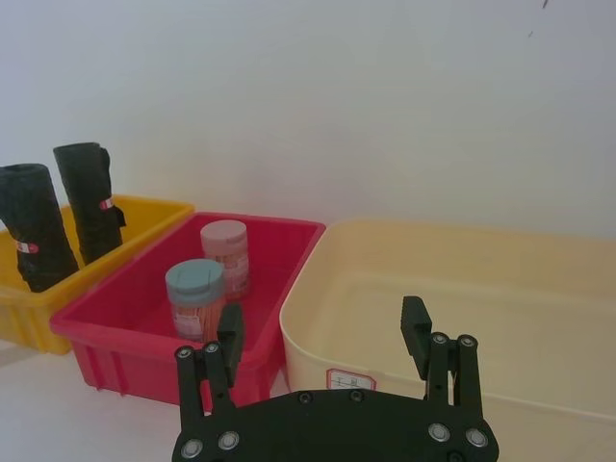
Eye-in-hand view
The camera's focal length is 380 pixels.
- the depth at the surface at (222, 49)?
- approximately 476 millimeters
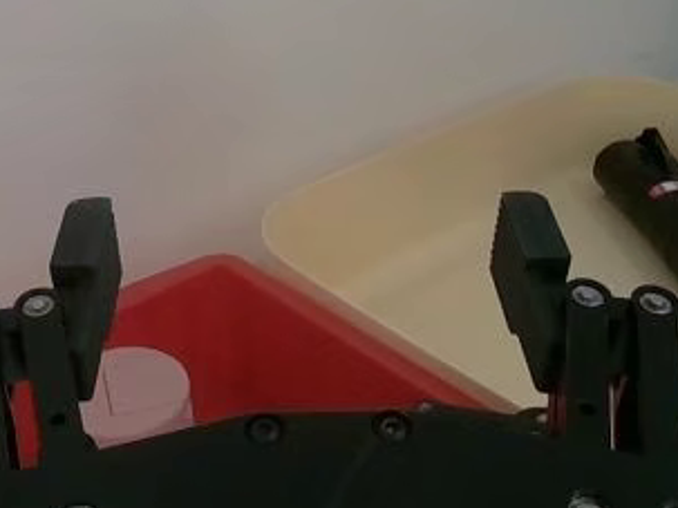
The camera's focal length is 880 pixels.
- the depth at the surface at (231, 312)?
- approximately 431 millimeters
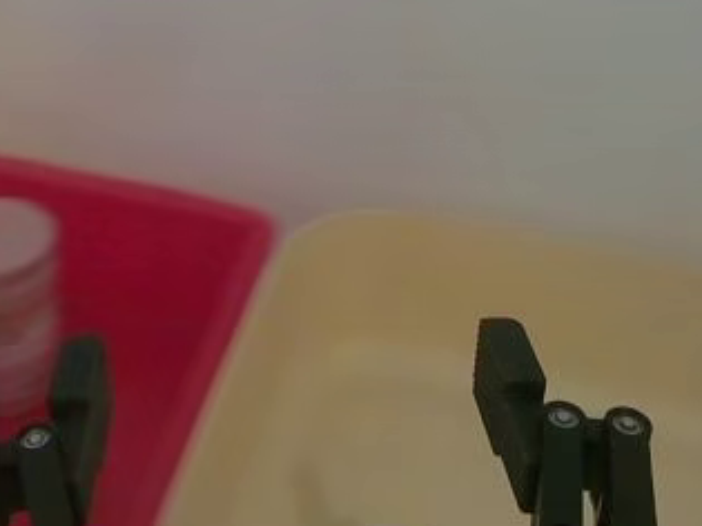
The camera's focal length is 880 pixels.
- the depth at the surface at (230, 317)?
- approximately 329 millimeters
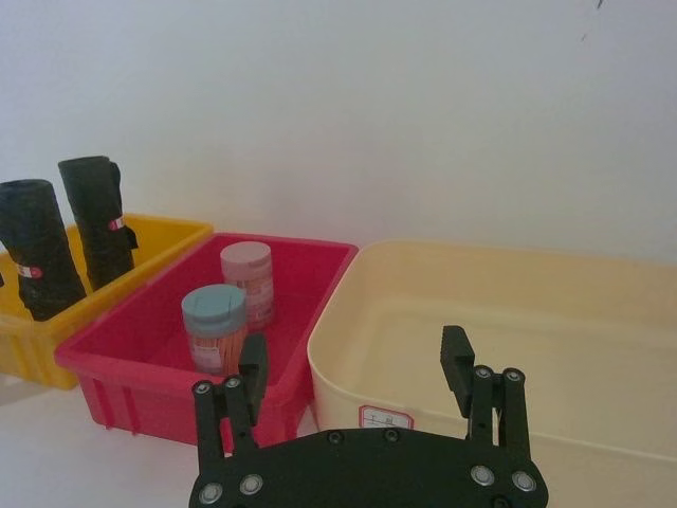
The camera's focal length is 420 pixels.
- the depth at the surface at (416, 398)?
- approximately 351 millimeters
